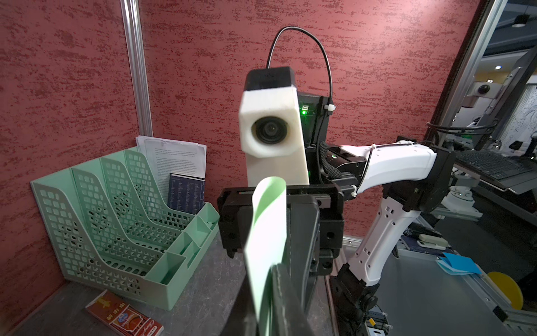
Operator: A robot reported the red packet located at (109, 308) as the more distant object compared with the dark blue booklet. Was that report accurate?
Robot: no
Operator: At a constant speed, which of the red packet located at (109, 308) or the dark blue booklet would the camera reach sooner if heading straight for it?
Robot: the red packet
Operator: With y measured upward from the image's bottom edge, which of the dark blue booklet or the red packet located at (109, 308) comes first when sorting by y descending?
Robot: the dark blue booklet
Operator: If the dark blue booklet were pushed directly toward the centre of the photo, which way would it move in the image, right or left?
Robot: right
